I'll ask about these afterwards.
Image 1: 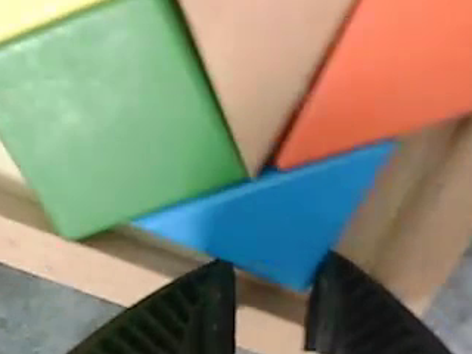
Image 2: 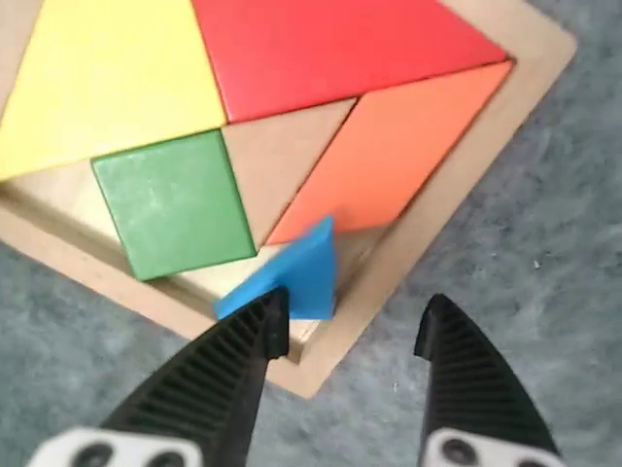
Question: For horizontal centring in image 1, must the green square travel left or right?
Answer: Right

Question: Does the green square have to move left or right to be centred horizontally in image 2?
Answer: Right

